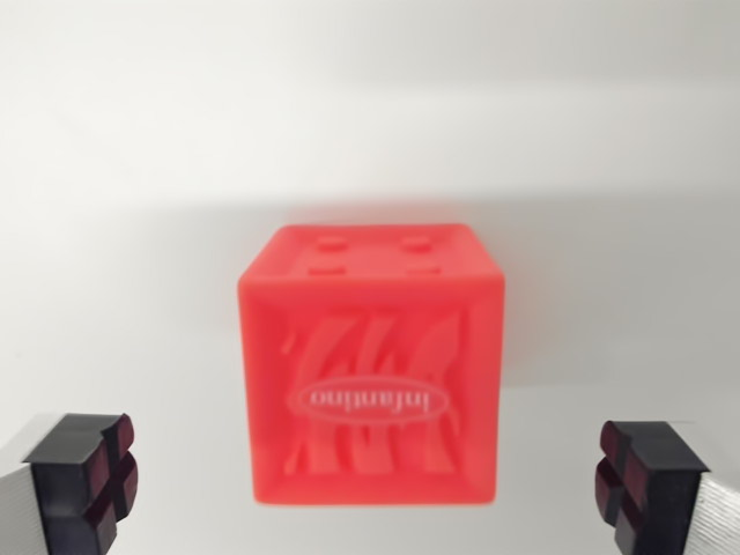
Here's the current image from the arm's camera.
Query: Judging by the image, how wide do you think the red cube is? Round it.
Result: About 0.05 m.
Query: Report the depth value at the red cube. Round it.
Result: About 0.12 m.
